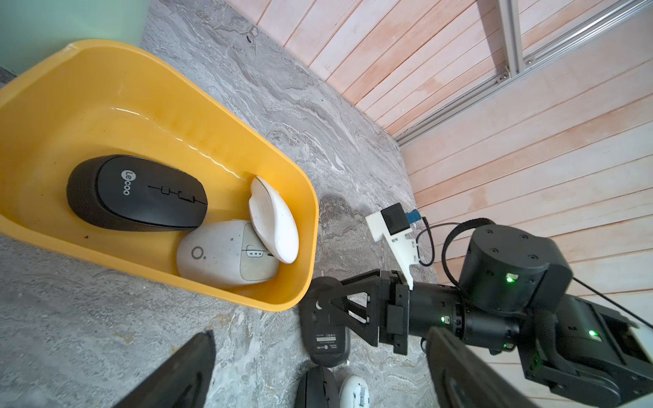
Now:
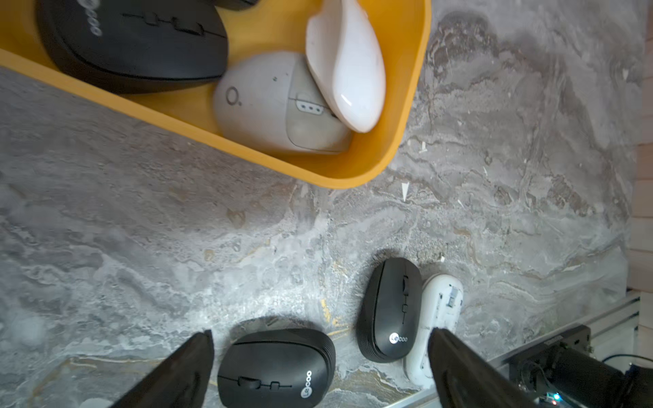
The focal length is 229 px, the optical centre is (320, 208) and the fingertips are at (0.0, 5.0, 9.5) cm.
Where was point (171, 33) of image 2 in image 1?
[175, 199]
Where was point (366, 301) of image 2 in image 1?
out of view
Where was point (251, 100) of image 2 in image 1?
[213, 254]
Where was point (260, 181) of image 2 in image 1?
[204, 314]
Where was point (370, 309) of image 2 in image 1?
out of view
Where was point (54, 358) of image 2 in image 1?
out of view
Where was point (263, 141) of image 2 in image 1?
[218, 280]
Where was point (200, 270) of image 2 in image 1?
out of view
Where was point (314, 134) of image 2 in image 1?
[257, 270]
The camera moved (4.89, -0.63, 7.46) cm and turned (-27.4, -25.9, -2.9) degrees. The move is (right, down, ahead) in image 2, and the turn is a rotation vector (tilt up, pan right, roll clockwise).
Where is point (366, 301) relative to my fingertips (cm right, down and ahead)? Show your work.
Match in image 1: out of view, so can't triangulate
Depth by eye ≈ 22.3 cm
Right of the camera ≈ 4.5 cm
Down from the camera ≈ 8.5 cm
From the fingertips = (right, down, depth) - fingertips = (4.5, 8.5, 22.3) - (0.0, 5.0, 9.5) = (4.5, 3.5, 12.8) cm
Between the fingers? no
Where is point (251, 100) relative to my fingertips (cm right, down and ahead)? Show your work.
Match in image 1: (213, 254)
Lens distortion: small
Without the rotation = (213, 254) rotated by (27.4, 25.9, 2.9) degrees = (325, 139)
Disparity in x = 325 - 251 = 74 px
Pixels from centre = 325 - 320 = 5 px
Depth = (focal length * move right - pixels from centre * move ahead) / disparity = (229 * 4.89 - 5 * 7.46) / 74 = (1119.81 - 37.3) / 74 = 1082.51 / 74 = 14.6 cm
Right of the camera ≈ -4.4 cm
Down from the camera ≈ -6.5 cm
From the fingertips = (right, down, depth) - fingertips = (-4.4, -6.5, 14.6) - (0.0, 5.0, 9.5) = (-4.4, -11.5, 5.1) cm
Between the fingers? no
